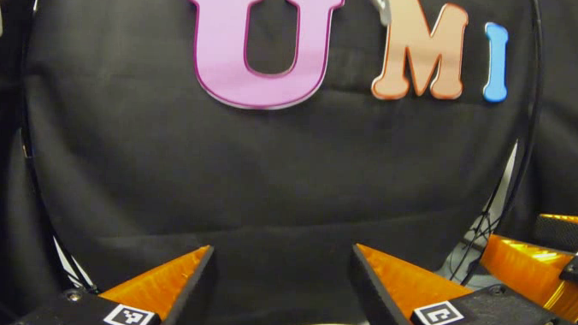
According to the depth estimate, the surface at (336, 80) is 50.6 cm from the camera.
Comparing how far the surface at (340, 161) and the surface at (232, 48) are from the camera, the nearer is the surface at (232, 48).
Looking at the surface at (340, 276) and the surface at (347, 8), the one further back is the surface at (340, 276).
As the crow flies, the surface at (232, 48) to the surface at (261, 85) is 9.4 cm.
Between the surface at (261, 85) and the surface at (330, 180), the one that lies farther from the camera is the surface at (330, 180).
